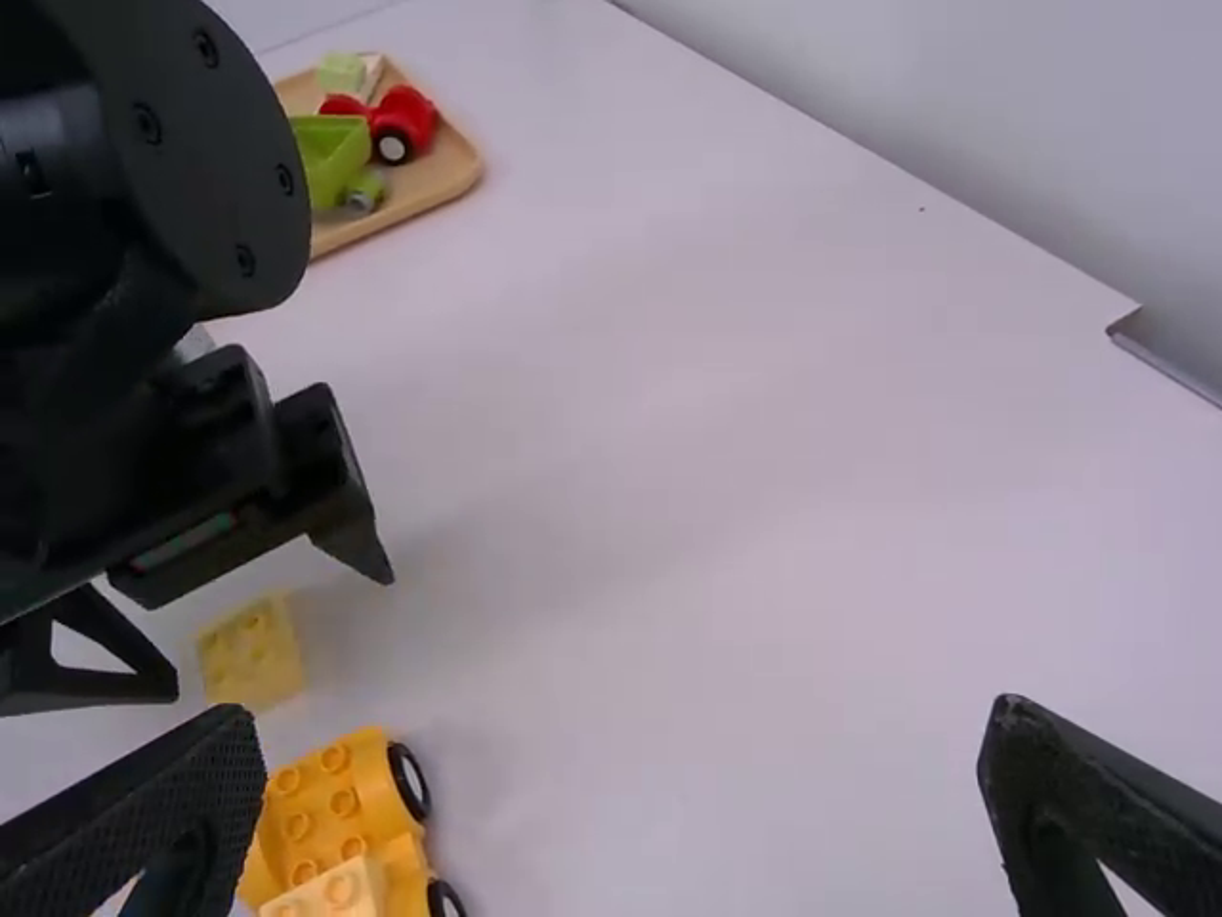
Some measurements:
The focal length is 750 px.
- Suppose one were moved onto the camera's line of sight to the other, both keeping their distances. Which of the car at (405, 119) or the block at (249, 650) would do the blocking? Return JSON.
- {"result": "the block"}
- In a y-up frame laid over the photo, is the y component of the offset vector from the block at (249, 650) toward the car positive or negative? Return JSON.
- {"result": "positive"}
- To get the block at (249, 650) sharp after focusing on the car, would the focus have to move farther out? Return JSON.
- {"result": "no"}
